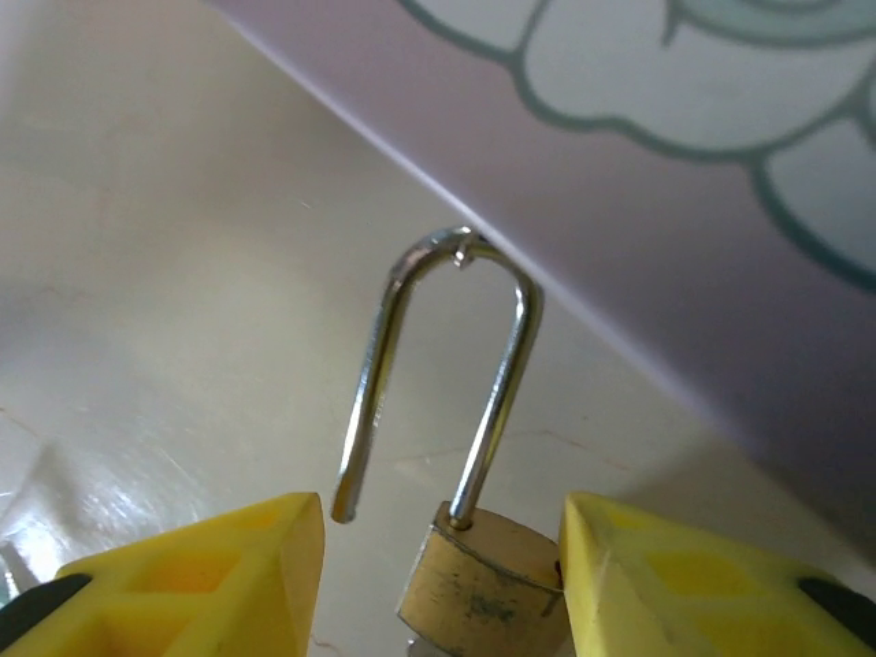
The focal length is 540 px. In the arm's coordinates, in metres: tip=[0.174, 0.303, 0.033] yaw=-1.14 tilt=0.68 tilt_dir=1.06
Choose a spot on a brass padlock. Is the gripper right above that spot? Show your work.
Brass padlock: at (482, 596)
Spot straight below the gripper: (459, 510)
Offset right in the image ≈ 0.006 m
Offset up in the image ≈ -0.013 m
Image right, in the arm's axes = (cos(yaw), sin(yaw)) = (cos(-1.14), sin(-1.14)) = (0.418, -0.909)
Image up, in the arm's axes = (-sin(yaw), cos(yaw)) = (0.909, 0.418)
Move = offset right × image right + offset up × image up = 0.006 × (0.418, -0.909) + (-0.013) × (0.909, 0.418) = (-0.009, -0.011) m
Target = tip + move = (0.174, 0.303) + (-0.009, -0.011) = (0.165, 0.292) m
Length of the move = √((-0.009)² + (-0.011)²) = 0.014 m
Lined up (within 0.02 m)? 0.014 < 0.02, so yes
